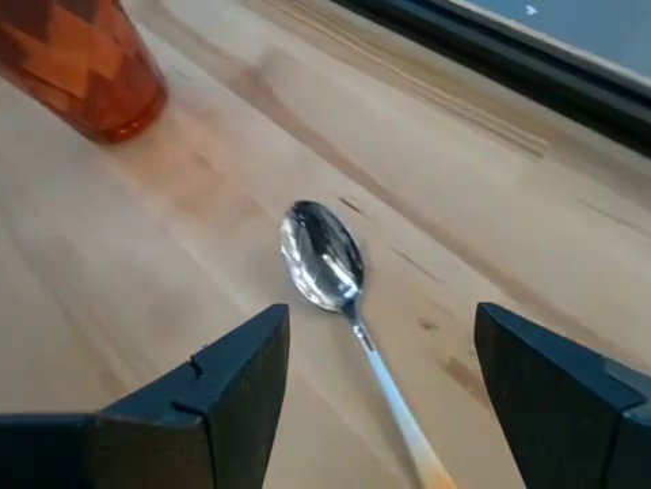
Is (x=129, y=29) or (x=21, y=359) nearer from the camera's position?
(x=21, y=359)

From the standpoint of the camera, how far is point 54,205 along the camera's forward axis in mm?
273

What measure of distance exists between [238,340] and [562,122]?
20.3 cm

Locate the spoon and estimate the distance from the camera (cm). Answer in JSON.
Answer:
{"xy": [328, 264], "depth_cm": 19.8}

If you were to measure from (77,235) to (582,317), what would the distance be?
26.2cm

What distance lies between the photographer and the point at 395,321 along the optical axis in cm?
19.1

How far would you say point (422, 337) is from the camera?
185 millimetres

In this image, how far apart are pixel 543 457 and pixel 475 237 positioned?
134mm

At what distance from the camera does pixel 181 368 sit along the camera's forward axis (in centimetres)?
7.1

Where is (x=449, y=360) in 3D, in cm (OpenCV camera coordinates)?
(5.1, 4.8, 17.8)

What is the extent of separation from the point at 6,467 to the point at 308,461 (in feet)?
0.513

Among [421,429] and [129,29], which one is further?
[129,29]

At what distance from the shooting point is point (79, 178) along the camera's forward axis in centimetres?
27.8

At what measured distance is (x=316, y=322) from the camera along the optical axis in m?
0.200

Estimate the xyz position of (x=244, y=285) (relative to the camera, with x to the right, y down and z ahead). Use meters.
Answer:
(-0.039, 0.020, 0.218)

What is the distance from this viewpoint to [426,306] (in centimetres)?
19.1

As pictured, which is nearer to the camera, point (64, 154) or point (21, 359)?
point (21, 359)

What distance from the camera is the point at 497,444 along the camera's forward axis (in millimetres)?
161
